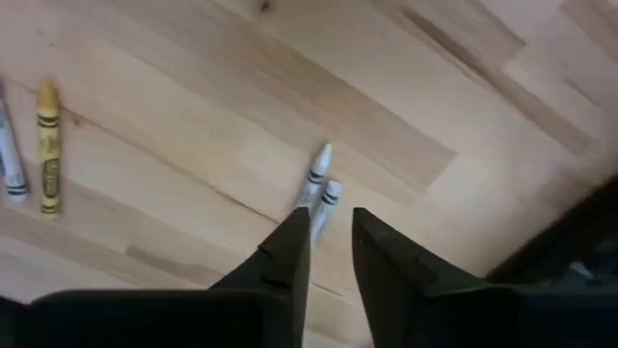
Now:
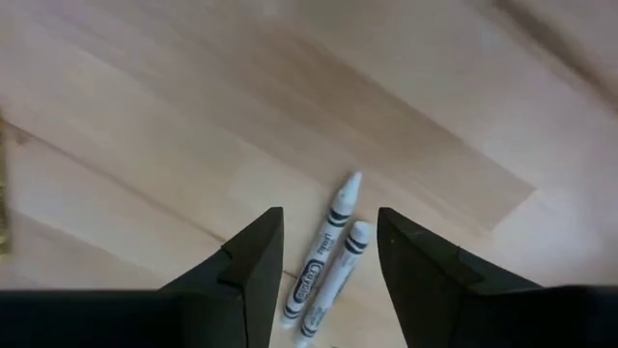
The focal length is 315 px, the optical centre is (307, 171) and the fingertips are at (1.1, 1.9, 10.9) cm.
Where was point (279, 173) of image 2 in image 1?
[272, 144]
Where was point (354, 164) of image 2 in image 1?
[326, 136]
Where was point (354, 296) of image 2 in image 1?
[330, 240]
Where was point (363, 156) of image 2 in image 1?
[332, 130]
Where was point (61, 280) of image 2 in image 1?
[99, 235]
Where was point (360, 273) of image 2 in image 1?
[334, 221]
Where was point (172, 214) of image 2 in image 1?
[190, 177]
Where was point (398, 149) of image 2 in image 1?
[357, 125]
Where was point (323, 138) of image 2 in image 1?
[303, 118]
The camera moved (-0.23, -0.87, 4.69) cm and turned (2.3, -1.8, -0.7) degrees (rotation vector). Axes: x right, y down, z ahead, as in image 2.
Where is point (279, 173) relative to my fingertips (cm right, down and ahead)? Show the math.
Match in image 1: (272, 144)
Lens distortion: small
With the camera's turn undone = (272, 144) rotated by (-2.3, 1.8, 0.7) degrees = (282, 156)
Disparity in y = 156 − 173 = -17 px
Pixels from centre = 156 − 171 = -15 px
Depth = (focal length × move down − pixels from centre × move ahead) ÷ disparity = (315 × (-0.87) − (-15) × 4.69) ÷ (-17) = (-274.05 − (-70.35)) ÷ (-17) = -203.7 ÷ (-17) = 12.0 cm
Right of the camera = (x − centre x) × depth ÷ focal length = (279 − 307) × 12.0 ÷ 315 = -1.1 cm
Down from the camera = (y − centre y) × depth ÷ focal length = (173 − 171) × 12.0 ÷ 315 = 0.1 cm
From the fingertips = (right, down, depth) − fingertips = (-1.1, 0.1, 12.0) − (1.1, 1.9, 10.9) = (-2.2, -1.8, 1.1) cm
If I closed now, would that point be between the fingertips? no
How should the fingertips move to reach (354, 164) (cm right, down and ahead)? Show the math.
Match in image 1: (326, 136)
Lens distortion: small
With the camera's turn undone = (326, 136) rotated by (-2.3, 1.8, 0.7) degrees = (336, 149)
Disparity in x = 336 − 354 = -18 px
Pixels from centre = 336 − 307 = 29 px
Depth = (focal length × move right − pixels from centre × move ahead) ÷ disparity = (315 × (-0.23) − 29 × 4.69) ÷ (-18) = (-72.45 − 136.01) ÷ (-18) = -208.46 ÷ (-18) = 11.6 cm
Right of the camera = (x − centre x) × depth ÷ focal length = (354 − 307) × 11.6 ÷ 315 = 1.7 cm
Down from the camera = (y − centre y) × depth ÷ focal length = (164 − 171) × 11.6 ÷ 315 = -0.3 cm
From the fingertips = (right, down, depth) − fingertips = (1.7, -0.3, 11.6) − (1.1, 1.9, 10.9) = (0.6, -2.2, 0.7) cm
If I closed now, would that point be between the fingertips? maybe
